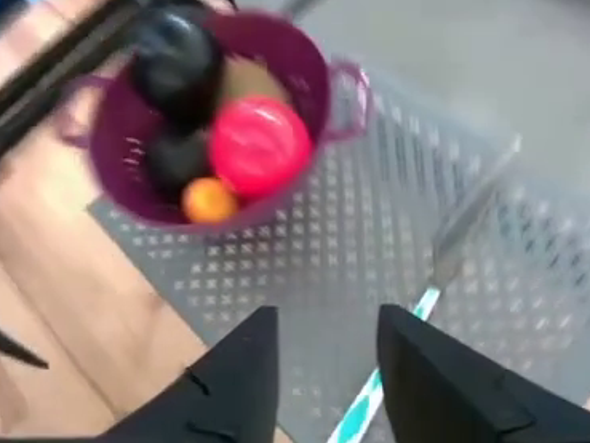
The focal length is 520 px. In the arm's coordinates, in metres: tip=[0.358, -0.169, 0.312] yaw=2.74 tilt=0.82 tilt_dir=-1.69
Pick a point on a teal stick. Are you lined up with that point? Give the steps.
Teal stick: at (360, 411)
Where the gripper would land if lowered straight down: (413, 424)
Gap right in the picture ≈ -0.027 m
Gap up in the picture ≈ 0.007 m
Picture right, in the arm's axes = (cos(yaw), sin(yaw)) = (cos(2.74), sin(2.74)) = (-0.920, 0.391)
Picture up, in the arm's axes = (-sin(yaw), cos(yaw)) = (-0.391, -0.920)
Move = gap right · picture right + gap up · picture up = -0.027 · (-0.920, 0.391) + 0.007 · (-0.391, -0.920) = (0.022, -0.017) m
Goal = tip + move = (0.358, -0.169) + (0.022, -0.017) = (0.380, -0.186) m
Length of the move = √(0.022² + (-0.017)²) = 0.028 m
Lined up (within 0.02 m)? 0.028 ≥ 0.02, so no
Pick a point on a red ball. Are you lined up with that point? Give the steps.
Red ball: at (258, 143)
Where the gripper would land if lowered straight down: (413, 424)
Gap right in the picture ≈ -0.060 m
Gap up in the picture ≈ 0.134 m
Picture right, in the arm's axes = (cos(yaw), sin(yaw)) = (cos(2.74), sin(2.74)) = (-0.920, 0.391)
Picture up, in the arm's axes = (-sin(yaw), cos(yaw)) = (-0.391, -0.920)
Move = gap right · picture right + gap up · picture up = -0.060 · (-0.920, 0.391) + 0.134 · (-0.391, -0.920) = (0.003, -0.147) m
Goal = tip + move = (0.358, -0.169) + (0.003, -0.147) = (0.361, -0.316) m
Length of the move = √(0.003² + (-0.147)²) = 0.147 m
Lined up (within 0.02 m)? 0.147 ≥ 0.02, so no
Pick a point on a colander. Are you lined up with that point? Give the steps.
Colander: at (325, 104)
Where the gripper would land if lowered straight down: (413, 424)
Gap right in the picture ≈ -0.027 m
Gap up in the picture ≈ 0.167 m
Picture right, in the arm's axes = (cos(yaw), sin(yaw)) = (cos(2.74), sin(2.74)) = (-0.920, 0.391)
Picture up, in the arm's axes = (-sin(yaw), cos(yaw)) = (-0.391, -0.920)
Move = gap right · picture right + gap up · picture up = -0.027 · (-0.920, 0.391) + 0.167 · (-0.391, -0.920) = (-0.040, -0.164) m
Goal = tip + move = (0.358, -0.169) + (-0.040, -0.164) = (0.318, -0.333) m
Length of the move = √((-0.040)² + (-0.164)²) = 0.169 m
Lined up (within 0.02 m)? 0.169 ≥ 0.02, so no
